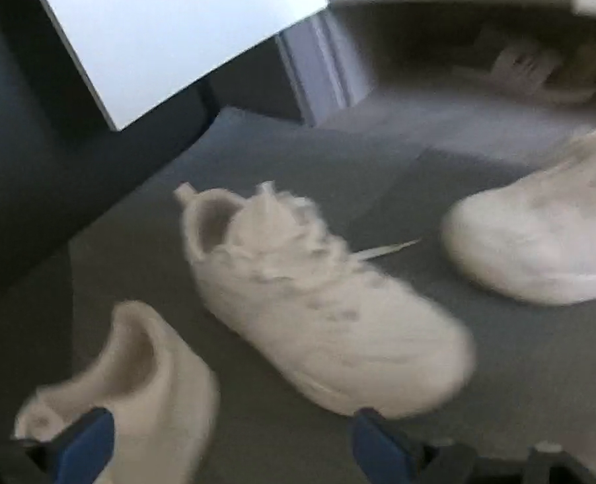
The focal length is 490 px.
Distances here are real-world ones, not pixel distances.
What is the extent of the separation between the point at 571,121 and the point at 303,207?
452 millimetres

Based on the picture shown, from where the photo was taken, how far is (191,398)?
0.340 metres

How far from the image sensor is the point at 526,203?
376 mm

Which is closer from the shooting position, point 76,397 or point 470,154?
point 76,397

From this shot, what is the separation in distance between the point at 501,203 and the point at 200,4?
1.377 feet

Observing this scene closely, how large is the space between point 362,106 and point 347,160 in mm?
167

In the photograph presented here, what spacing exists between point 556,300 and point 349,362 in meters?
0.189

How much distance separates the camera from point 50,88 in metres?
0.597

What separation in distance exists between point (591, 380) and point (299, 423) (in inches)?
9.20

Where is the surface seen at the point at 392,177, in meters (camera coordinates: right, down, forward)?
(0.115, -0.079, 0.590)

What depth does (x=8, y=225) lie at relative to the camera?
1.963 ft

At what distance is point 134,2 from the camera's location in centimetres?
49.5

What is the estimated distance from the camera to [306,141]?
2.357 ft

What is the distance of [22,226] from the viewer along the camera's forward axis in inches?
24.14

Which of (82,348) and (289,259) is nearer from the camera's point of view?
(289,259)

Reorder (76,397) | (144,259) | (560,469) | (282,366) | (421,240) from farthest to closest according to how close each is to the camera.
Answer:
(144,259) > (421,240) > (282,366) > (76,397) > (560,469)

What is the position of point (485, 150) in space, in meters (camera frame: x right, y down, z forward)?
(0.236, -0.118, 0.585)

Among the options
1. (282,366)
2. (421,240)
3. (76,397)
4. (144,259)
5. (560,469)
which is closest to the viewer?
(560,469)

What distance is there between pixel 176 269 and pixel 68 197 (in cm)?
23.4

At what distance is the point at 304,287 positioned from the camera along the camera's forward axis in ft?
1.144

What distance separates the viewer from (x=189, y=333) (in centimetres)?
47.6

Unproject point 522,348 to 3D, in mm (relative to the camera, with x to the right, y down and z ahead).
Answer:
(181, 79, 361)

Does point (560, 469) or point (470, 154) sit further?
point (470, 154)
